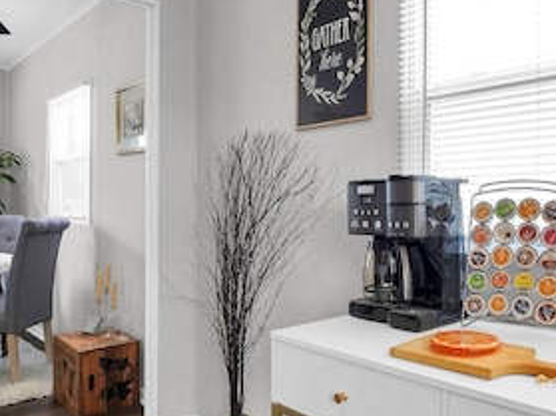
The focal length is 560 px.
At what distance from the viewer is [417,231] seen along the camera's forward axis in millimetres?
1489

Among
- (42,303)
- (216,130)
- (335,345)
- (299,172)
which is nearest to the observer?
(335,345)

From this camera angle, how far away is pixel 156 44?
301cm

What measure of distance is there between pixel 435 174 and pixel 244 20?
1377mm

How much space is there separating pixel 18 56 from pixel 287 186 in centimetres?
473

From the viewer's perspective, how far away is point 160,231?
299cm

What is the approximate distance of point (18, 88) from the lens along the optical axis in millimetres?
6311

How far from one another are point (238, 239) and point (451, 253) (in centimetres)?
120

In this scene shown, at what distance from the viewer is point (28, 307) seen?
13.1 ft

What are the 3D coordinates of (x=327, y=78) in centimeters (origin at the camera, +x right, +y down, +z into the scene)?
(21, -50, 218)

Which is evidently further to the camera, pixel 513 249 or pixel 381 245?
pixel 381 245

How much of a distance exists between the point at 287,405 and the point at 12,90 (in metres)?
6.01

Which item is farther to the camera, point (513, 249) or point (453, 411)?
point (513, 249)

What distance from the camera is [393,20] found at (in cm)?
193

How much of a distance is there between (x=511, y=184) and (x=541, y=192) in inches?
3.3

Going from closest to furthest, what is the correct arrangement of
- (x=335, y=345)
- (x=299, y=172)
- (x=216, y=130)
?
(x=335, y=345), (x=299, y=172), (x=216, y=130)

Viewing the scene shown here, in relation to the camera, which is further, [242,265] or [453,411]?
[242,265]

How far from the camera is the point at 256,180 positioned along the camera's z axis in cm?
260

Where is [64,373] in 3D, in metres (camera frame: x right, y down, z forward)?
(-1.22, 0.98, 3.49)

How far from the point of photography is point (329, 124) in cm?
218

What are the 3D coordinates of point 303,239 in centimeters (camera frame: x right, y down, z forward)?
(13, 13, 232)

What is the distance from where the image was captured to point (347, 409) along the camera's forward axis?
1.28 meters

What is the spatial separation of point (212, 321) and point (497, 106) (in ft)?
6.15
